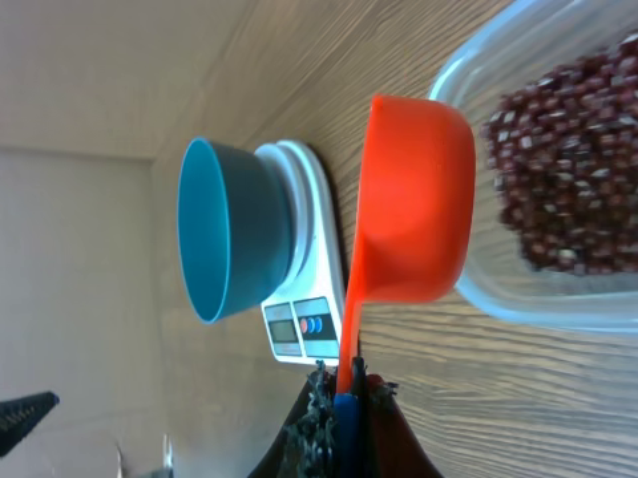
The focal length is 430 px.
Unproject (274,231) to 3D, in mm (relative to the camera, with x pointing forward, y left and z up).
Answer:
(357, 35, 6)

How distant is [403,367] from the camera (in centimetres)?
32.1

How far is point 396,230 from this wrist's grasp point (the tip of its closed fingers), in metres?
0.04

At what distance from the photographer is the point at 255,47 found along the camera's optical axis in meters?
0.54

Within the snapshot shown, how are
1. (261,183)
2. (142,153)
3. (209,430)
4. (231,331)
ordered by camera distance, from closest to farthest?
(261,183)
(231,331)
(209,430)
(142,153)

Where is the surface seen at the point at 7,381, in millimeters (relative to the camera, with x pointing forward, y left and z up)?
(955, 646, -298)

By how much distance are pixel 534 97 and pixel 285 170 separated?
24.1 cm

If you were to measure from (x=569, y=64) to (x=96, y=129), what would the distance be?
93.5 centimetres

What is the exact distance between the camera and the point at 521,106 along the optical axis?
0.18 metres

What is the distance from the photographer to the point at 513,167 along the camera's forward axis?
18.9 cm

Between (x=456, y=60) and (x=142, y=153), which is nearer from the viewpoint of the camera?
(x=456, y=60)

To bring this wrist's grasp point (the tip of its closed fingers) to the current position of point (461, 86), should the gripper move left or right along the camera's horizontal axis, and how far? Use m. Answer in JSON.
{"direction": "right", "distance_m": 0.052}

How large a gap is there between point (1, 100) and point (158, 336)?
611 millimetres

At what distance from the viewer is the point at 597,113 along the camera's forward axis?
0.537 feet

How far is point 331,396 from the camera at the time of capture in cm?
8.0

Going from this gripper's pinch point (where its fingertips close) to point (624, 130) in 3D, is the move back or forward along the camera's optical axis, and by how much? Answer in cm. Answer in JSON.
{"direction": "forward", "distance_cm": 6.3}

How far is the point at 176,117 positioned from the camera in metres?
0.89

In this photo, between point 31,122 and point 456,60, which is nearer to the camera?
point 456,60

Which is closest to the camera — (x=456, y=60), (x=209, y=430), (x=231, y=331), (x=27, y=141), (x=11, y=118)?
(x=456, y=60)

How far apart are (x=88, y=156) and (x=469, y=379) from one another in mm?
1071

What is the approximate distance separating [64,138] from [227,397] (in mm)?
653

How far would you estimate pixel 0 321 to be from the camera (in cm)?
96.4

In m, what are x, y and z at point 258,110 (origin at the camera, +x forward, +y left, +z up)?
(0.538, 0.073, 0.158)

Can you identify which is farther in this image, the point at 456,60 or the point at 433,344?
the point at 433,344

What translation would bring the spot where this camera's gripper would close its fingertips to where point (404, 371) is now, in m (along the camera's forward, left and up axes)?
(0.225, -0.056, -0.065)

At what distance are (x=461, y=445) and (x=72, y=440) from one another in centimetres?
101.2

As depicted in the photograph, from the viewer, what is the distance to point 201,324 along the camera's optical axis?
79.5 cm
